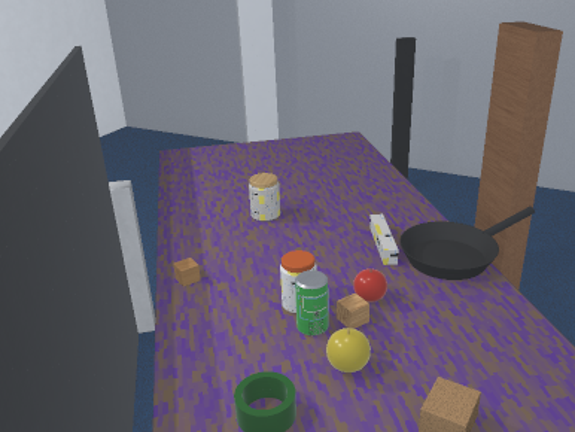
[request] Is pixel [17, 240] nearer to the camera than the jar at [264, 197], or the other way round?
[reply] Pixel [17, 240], it seems.
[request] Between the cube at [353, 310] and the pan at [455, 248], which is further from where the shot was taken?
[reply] The more distant is the pan.
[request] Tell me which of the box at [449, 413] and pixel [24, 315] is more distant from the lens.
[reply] Pixel [24, 315] lies farther out.
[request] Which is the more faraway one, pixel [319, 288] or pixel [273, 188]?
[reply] That's pixel [273, 188].
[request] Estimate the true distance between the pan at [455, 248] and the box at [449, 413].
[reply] Around 62.6 cm, point to point.
